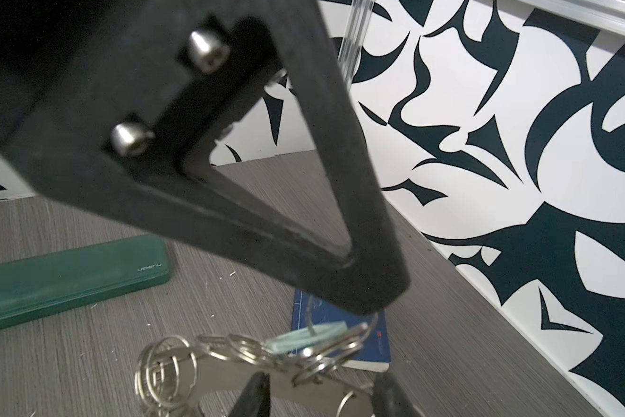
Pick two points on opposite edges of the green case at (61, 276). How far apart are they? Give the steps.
True size ~ 7.3 cm
Edges: (54, 252), (70, 309)
Size in the image = sqrt((70 - 54)**2 + (309 - 252)**2) = 59 px
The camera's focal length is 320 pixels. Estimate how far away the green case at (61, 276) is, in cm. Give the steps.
Distance from the camera = focal length * true size / size in the image = 320 * 7.3 / 59 = 39.6 cm
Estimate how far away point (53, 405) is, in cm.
30.8
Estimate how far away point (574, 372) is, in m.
0.500
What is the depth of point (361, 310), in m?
0.076
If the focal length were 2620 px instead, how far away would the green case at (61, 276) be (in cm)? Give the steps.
Distance from the camera = focal length * true size / size in the image = 2620 * 7.3 / 59 = 324.2 cm
